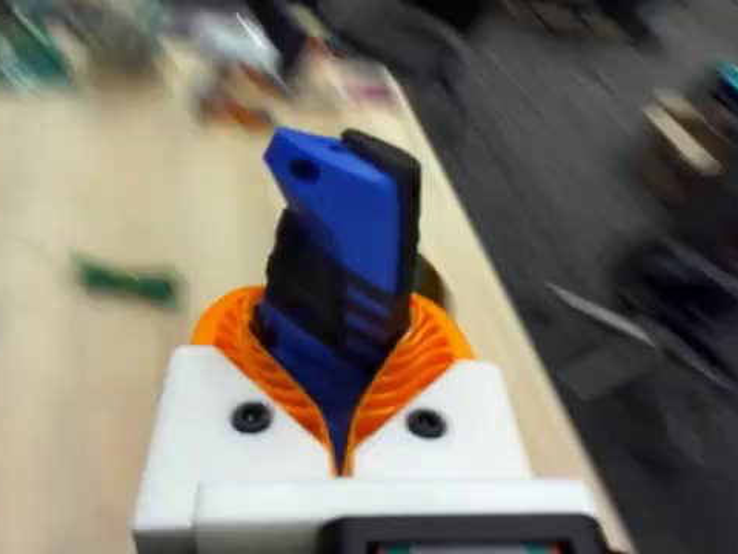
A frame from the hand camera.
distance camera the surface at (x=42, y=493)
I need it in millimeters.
398
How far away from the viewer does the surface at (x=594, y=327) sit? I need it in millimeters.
2110
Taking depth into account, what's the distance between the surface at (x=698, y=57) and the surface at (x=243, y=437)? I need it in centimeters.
490.6
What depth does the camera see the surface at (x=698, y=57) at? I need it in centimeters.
412.2
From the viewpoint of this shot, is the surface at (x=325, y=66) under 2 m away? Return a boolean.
True
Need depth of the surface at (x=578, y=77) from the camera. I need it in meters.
3.586
